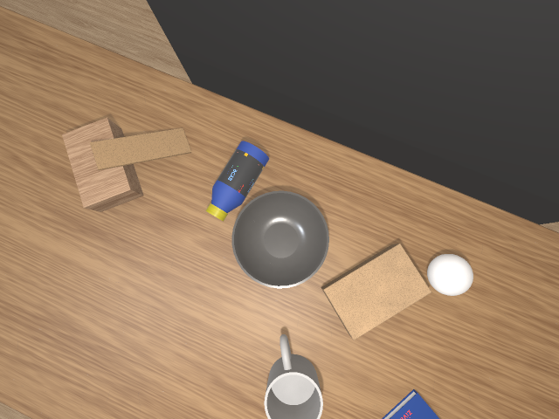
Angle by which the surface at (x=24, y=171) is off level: 0 degrees
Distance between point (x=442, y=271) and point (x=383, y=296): 3 inches
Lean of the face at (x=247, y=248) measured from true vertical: 43 degrees
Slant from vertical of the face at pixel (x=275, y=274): 43 degrees
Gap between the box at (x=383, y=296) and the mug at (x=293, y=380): 3 inches
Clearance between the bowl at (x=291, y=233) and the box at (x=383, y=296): 1 inch
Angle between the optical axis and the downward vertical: 9 degrees
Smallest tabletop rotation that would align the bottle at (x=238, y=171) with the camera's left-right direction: 59 degrees
